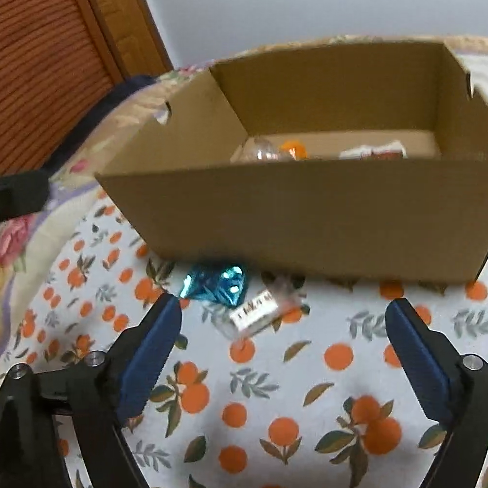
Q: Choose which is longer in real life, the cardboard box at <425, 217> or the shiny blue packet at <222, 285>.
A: cardboard box
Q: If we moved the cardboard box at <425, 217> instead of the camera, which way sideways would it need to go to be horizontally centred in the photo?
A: left
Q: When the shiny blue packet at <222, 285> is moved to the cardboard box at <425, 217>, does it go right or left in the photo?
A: right
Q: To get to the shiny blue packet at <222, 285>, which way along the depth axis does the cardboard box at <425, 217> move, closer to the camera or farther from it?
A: farther
